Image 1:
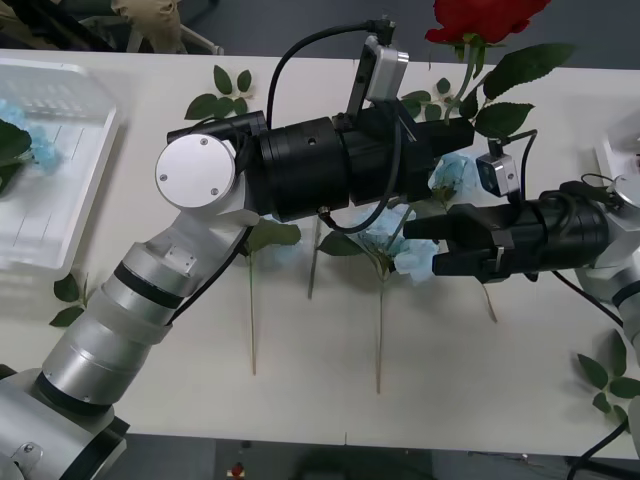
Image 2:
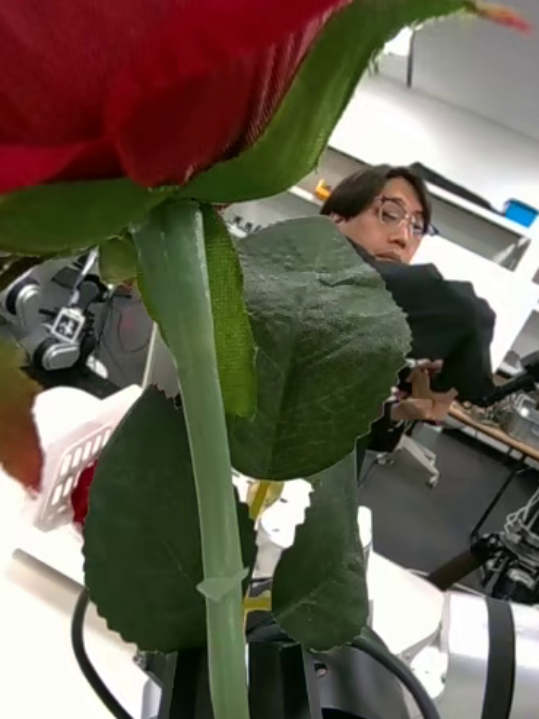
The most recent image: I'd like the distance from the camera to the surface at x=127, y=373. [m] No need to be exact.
approximately 3.1 meters
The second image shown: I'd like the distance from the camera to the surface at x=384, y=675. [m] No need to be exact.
approximately 0.2 meters
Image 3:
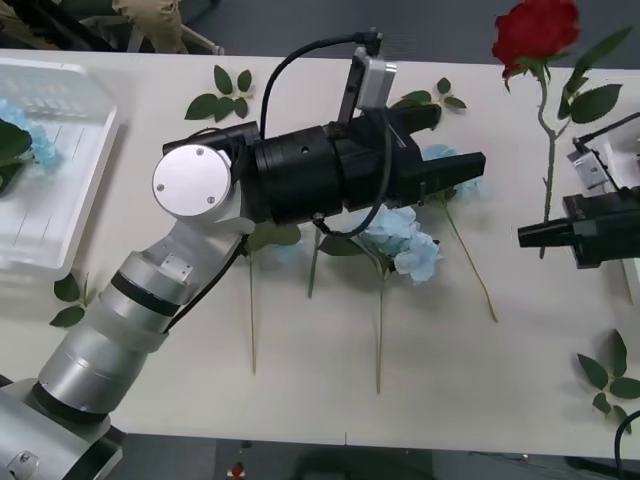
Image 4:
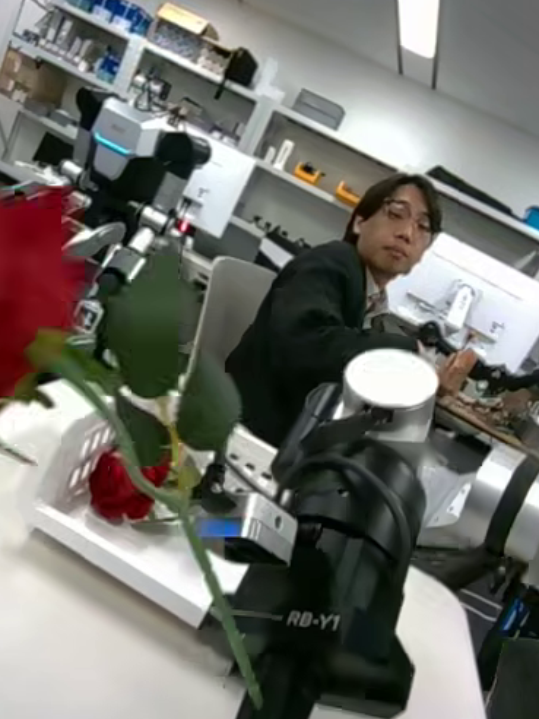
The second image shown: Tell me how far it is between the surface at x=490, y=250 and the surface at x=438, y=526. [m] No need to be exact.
approximately 2.5 meters
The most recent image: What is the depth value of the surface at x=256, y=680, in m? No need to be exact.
approximately 0.3 meters
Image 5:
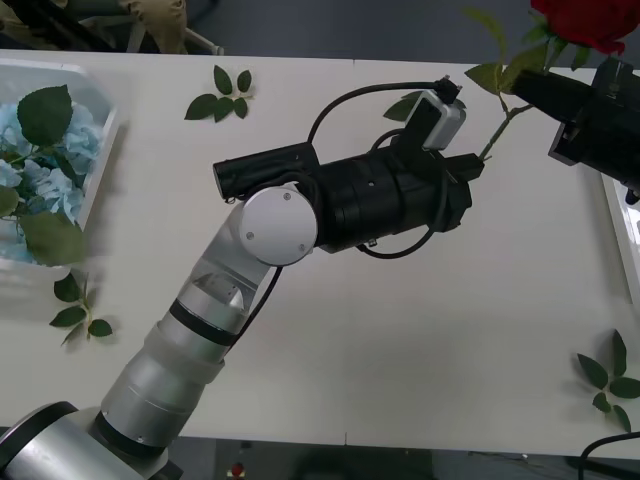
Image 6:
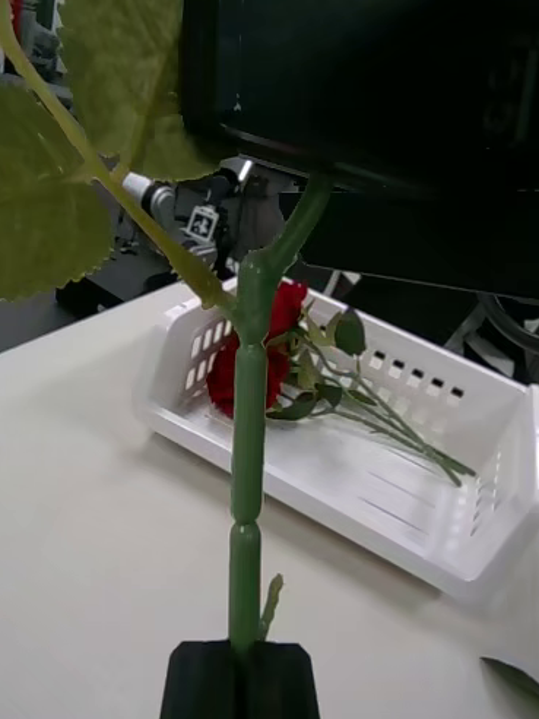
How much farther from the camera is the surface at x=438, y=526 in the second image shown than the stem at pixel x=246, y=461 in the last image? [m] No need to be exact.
3.1 meters
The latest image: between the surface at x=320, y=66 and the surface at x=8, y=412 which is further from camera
the surface at x=8, y=412
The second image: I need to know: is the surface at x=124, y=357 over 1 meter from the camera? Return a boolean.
true
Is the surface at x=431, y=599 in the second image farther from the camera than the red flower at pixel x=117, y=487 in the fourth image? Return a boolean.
true
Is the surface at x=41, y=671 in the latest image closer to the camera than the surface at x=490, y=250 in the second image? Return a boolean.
true
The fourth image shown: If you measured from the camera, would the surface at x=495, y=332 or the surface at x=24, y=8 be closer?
the surface at x=495, y=332
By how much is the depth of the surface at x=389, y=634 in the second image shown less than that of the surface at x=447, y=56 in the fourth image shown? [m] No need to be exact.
3.7 meters
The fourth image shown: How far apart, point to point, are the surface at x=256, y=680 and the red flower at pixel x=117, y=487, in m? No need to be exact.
approximately 0.4 meters
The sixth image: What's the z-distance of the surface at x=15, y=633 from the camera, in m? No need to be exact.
approximately 0.4 meters
